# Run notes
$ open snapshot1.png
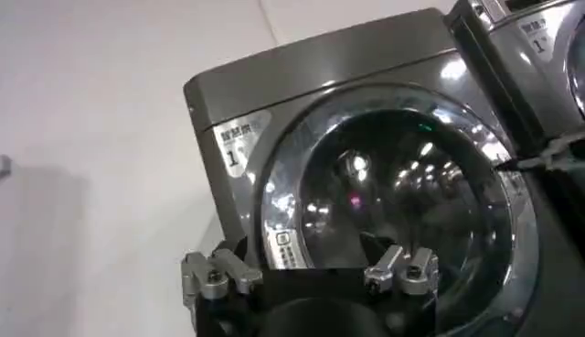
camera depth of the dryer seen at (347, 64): 70 centimeters
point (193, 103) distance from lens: 68 centimeters
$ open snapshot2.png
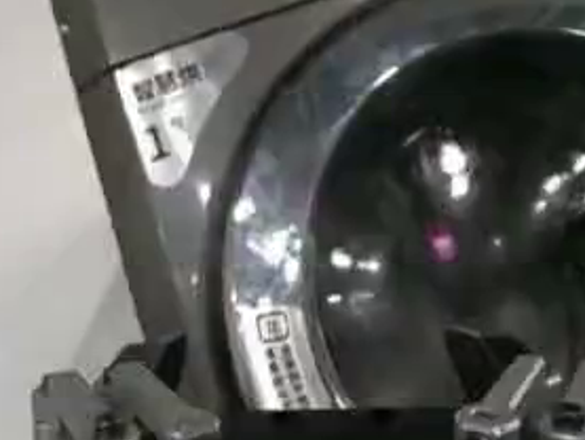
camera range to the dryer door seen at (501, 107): 66 centimeters
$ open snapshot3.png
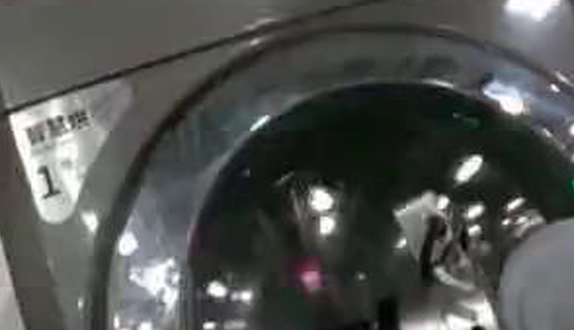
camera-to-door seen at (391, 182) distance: 70 centimeters
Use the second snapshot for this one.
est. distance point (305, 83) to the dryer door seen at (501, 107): 19 centimeters
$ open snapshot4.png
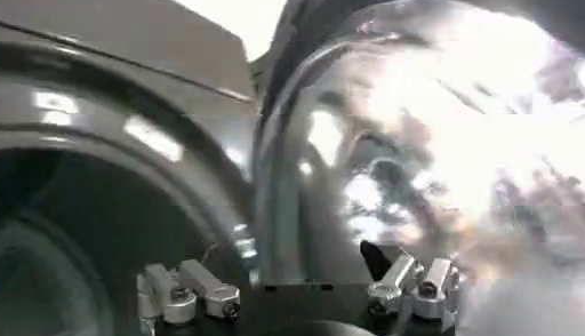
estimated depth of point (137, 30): 48 centimeters
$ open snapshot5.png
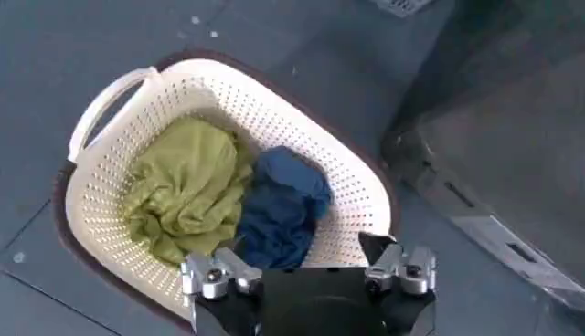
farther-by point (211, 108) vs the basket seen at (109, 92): 18 centimeters
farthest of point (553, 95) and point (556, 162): point (556, 162)
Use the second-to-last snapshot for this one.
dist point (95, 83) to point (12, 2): 11 centimeters
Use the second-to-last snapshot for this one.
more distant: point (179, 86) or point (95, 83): point (179, 86)
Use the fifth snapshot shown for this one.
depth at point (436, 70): 72 centimeters
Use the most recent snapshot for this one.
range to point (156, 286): 35 centimeters
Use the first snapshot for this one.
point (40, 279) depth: 121 centimeters
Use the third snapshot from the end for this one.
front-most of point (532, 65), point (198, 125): point (198, 125)
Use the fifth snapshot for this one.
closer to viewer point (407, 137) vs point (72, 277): point (72, 277)
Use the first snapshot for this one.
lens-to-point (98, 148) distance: 140 centimeters
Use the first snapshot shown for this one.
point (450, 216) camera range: 67 centimeters
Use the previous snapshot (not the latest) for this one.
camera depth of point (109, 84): 40 centimeters
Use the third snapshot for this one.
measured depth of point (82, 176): 61 centimeters
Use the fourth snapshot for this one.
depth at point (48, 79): 36 centimeters
